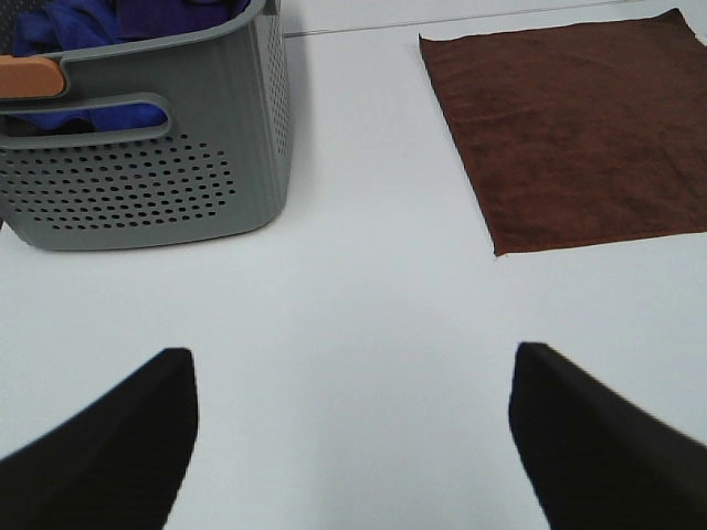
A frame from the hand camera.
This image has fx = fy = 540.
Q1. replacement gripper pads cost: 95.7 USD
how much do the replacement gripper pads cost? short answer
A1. 95.7 USD

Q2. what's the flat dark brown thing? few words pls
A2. a piece of cloth

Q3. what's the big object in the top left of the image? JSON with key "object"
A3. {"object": "plastic basket"}

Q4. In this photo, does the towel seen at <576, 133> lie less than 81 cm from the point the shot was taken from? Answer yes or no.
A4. Yes.

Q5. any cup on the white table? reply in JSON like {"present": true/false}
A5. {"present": false}

